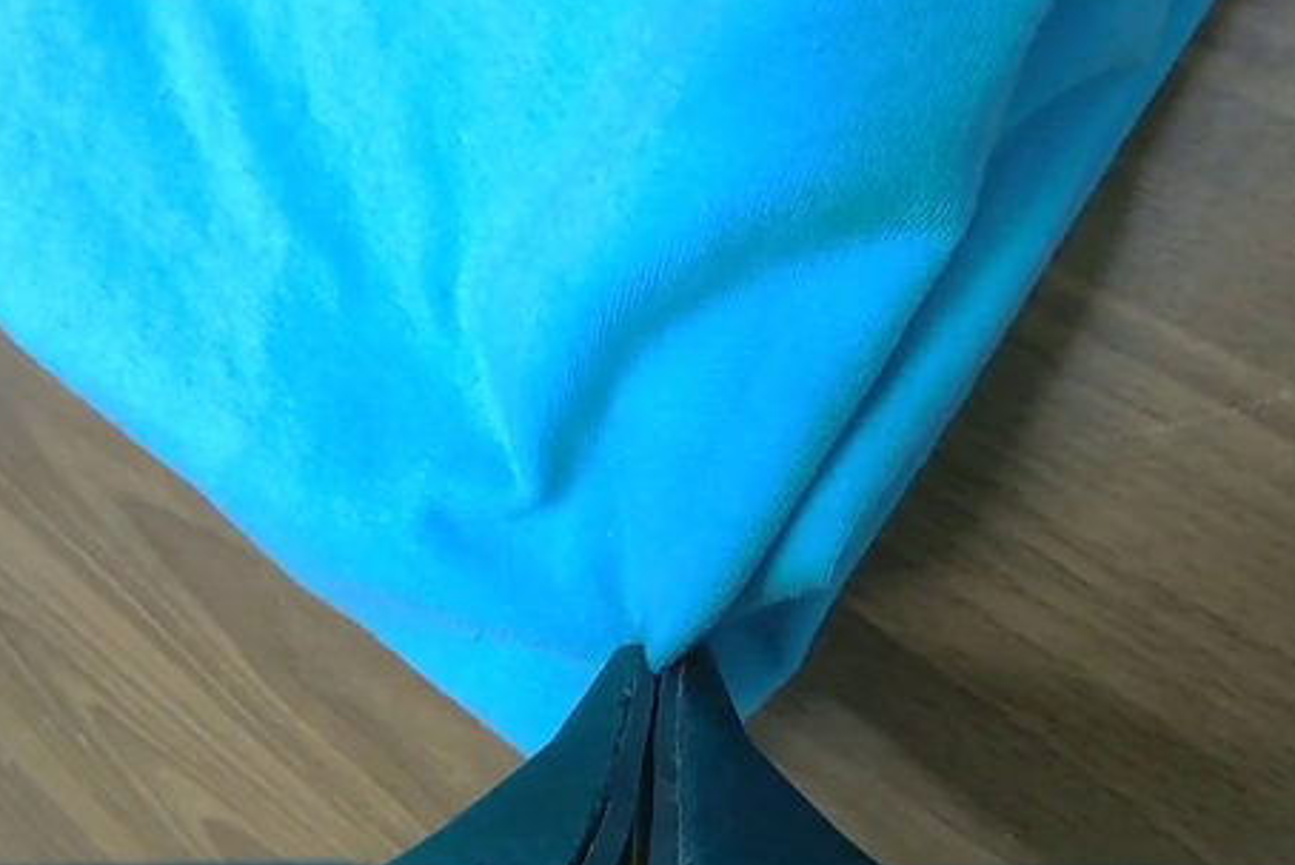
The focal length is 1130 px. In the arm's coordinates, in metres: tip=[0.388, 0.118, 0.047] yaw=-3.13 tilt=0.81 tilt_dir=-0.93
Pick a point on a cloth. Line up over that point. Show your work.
Cloth: pixel (549, 215)
Spot straight below the gripper: (735, 627)
Gap right in the image ≈ -0.006 m
Gap up in the image ≈ 0.058 m
Image right, in the arm's axes = (cos(yaw), sin(yaw)) = (cos(-3.13), sin(-3.13)) = (-1.000, -0.012)
Image up, in the arm's axes = (-sin(yaw), cos(yaw)) = (0.012, -1.000)
Move = gap right × image right + gap up × image up = -0.006 × (-1.000, -0.012) + 0.058 × (0.012, -1.000) = (0.007, -0.058) m
New position = tip + move = (0.388, 0.118) + (0.007, -0.058) = (0.395, 0.060) m
Length of the move = √(0.007² + (-0.058)²) = 0.058 m
Lined up before moving (within 0.02 m)? 0.058 ≥ 0.02, so no
